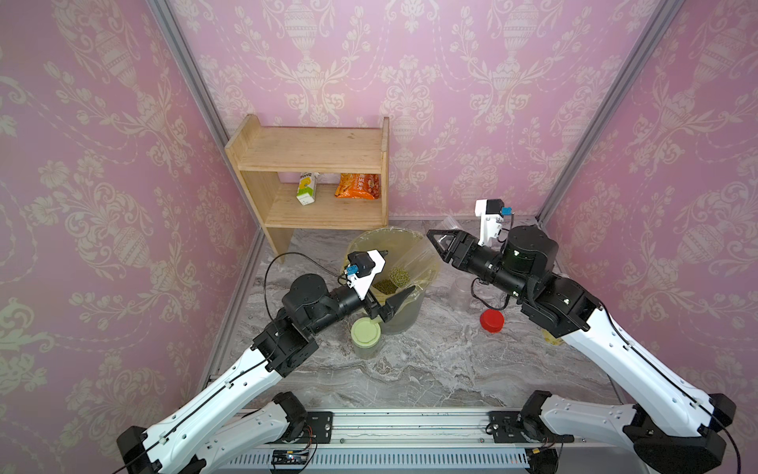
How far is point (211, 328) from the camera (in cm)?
93.0
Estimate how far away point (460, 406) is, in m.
0.787
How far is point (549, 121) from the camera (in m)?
0.938
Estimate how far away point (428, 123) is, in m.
0.941
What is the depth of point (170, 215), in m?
0.758
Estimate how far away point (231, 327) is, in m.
0.956
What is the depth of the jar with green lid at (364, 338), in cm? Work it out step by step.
Edge pixels: (350, 338), (379, 338)
Real size ~ 7.7 cm
Size in the image = 379 - 350 = 29 px
Focal length ~ 290 px
Distance from the camera = focal length * real size / size in the image = 290 * 7.7 / 29 = 77.0 cm
